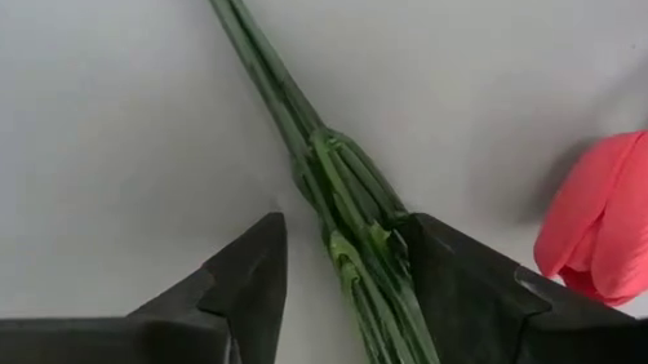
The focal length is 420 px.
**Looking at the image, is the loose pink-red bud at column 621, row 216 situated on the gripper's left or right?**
Right

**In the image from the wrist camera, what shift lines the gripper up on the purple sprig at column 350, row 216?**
0.0cm right and 0.7cm up

